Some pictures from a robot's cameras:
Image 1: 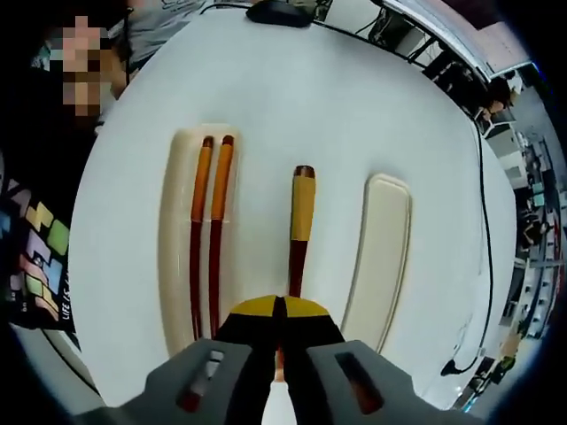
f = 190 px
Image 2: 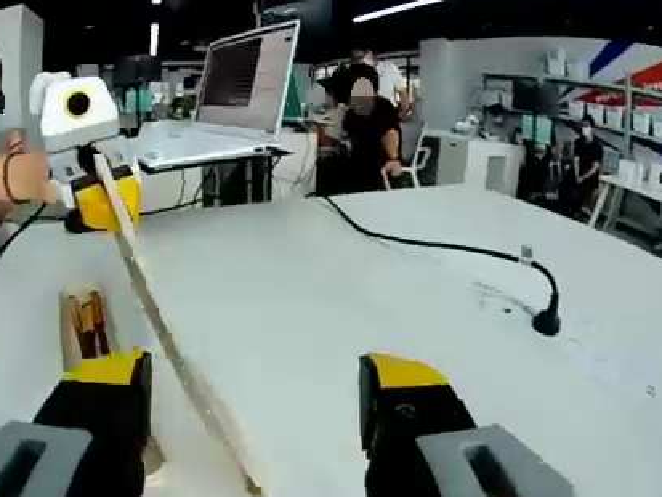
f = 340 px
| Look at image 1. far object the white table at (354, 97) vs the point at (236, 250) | The white table at (354, 97). |
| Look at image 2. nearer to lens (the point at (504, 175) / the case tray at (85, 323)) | The case tray at (85, 323). |
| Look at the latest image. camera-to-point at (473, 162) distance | 2980mm. |
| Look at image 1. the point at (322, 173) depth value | 142mm. |
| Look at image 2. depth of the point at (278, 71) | 560mm. |
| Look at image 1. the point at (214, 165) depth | 128mm. |
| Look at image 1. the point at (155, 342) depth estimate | 104mm. |
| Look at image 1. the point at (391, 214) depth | 146mm. |
